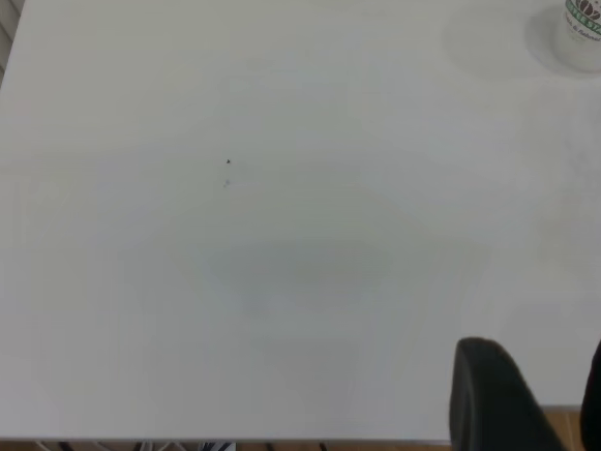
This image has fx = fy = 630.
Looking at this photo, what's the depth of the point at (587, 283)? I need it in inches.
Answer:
19.8 in
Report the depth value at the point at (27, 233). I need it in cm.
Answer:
54.0 cm
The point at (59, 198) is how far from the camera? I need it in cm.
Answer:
55.4 cm
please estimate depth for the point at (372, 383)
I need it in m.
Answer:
0.474 m
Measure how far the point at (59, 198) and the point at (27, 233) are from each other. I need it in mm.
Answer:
40 mm
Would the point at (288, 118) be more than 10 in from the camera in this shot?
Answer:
yes
